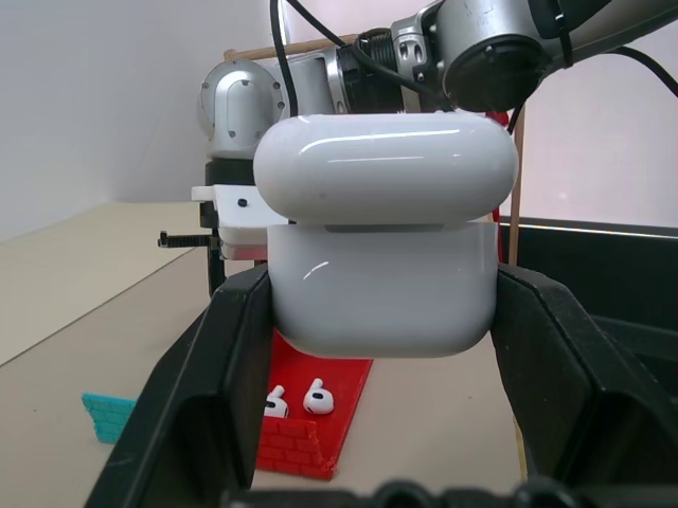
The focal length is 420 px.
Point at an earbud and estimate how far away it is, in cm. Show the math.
Position in the image: (319, 401)
Endpoints: (305, 396), (332, 396)
Apparent span = 332 − 305 = 27 px
Real span ≈ 1.5 cm
Distance from the camera = focal length × real span / apparent span = 420 × 1.5 / 27 = 23.3 cm
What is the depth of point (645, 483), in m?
0.058
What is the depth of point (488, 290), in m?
0.088
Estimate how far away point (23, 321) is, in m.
0.402
